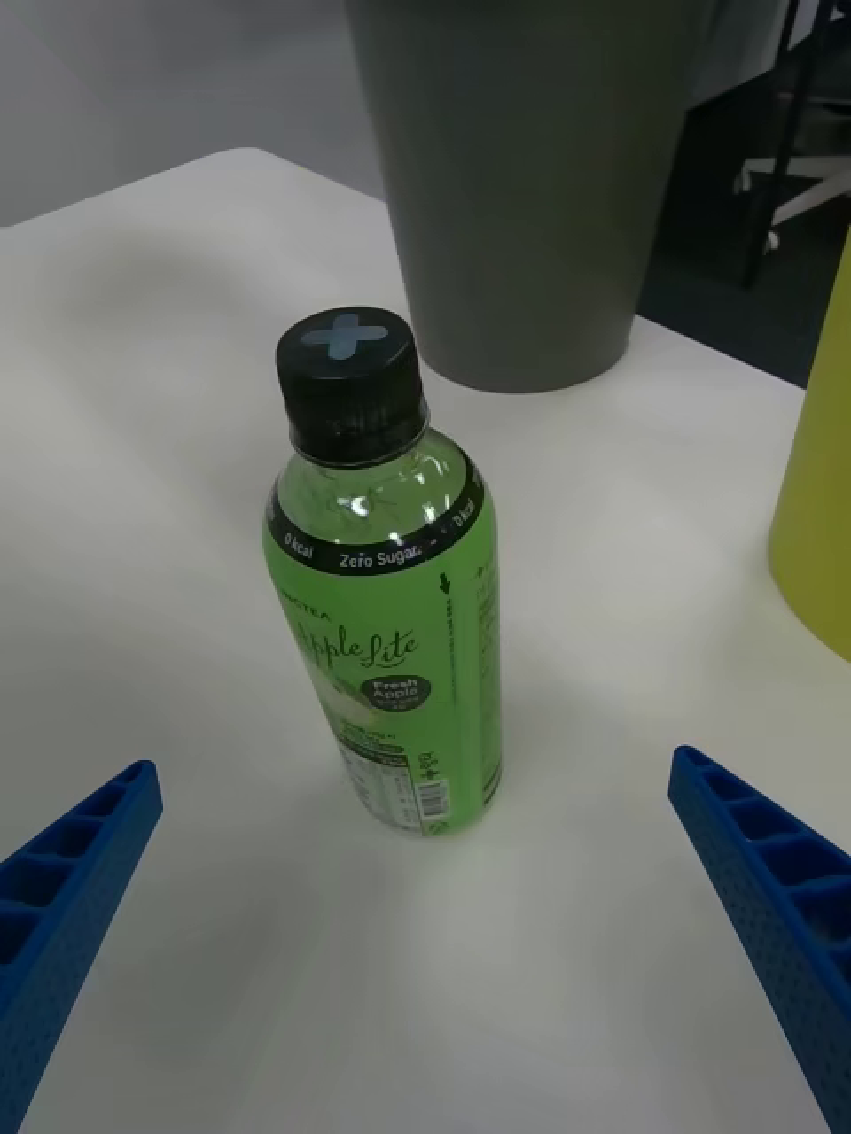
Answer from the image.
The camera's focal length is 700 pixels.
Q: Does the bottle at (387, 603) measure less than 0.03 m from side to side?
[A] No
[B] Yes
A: [A]
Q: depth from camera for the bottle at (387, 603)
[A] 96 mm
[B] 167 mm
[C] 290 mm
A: [B]
